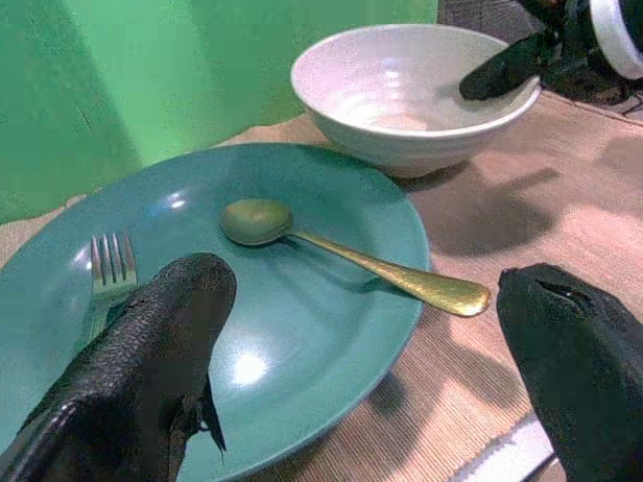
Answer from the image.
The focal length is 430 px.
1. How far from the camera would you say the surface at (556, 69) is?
That's 24.5 centimetres.
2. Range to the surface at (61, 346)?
It's about 21.4 centimetres away.
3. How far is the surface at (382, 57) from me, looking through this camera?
Somewhere near 33.7 centimetres.
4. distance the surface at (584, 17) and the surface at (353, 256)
17.5 centimetres or so.
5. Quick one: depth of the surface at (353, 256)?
Maybe 20.9 centimetres.
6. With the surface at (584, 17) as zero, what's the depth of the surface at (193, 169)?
7.7 centimetres, approximately.
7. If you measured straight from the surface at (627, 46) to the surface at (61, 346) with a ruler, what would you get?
Straight line: 32.2 centimetres.
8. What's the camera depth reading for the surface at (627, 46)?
About 20.8 centimetres from the camera.
